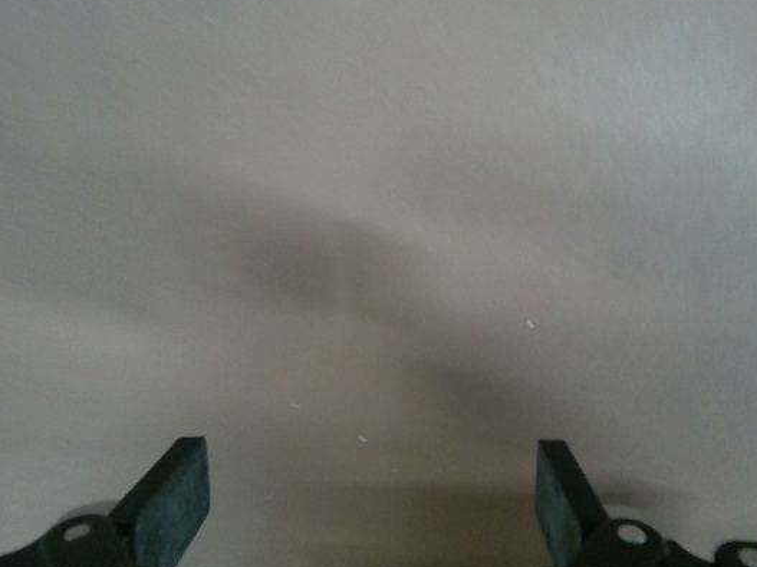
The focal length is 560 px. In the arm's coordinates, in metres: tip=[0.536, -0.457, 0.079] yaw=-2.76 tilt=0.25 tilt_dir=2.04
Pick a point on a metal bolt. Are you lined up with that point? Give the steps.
Metal bolt: pixel (751, 556)
Spot straight below the gripper: (378, 340)
Error right in the picture ~ 0.070 m
Error up in the picture ~ 0.030 m (measured in the arm's xy plane; from this camera angle, the point appears below the landing spot)
Picture right, in the arm's axes = (cos(yaw), sin(yaw)) = (cos(-2.76), sin(-2.76)) = (-0.928, -0.372)
Picture up, in the arm's axes = (-sin(yaw), cos(yaw)) = (0.372, -0.928)
Move = error right * picture right + error up * picture up = 0.070 * (-0.928, -0.372) + 0.030 * (0.372, -0.928) = (-0.054, -0.054) m
New position = tip + move = (0.536, -0.457) + (-0.054, -0.054) = (0.482, -0.511) m
Distance to move = sqrt((-0.054)**2 + (-0.054)**2) = 0.076 m
Lined up (within 0.02 m)? 0.076 >= 0.02, so no
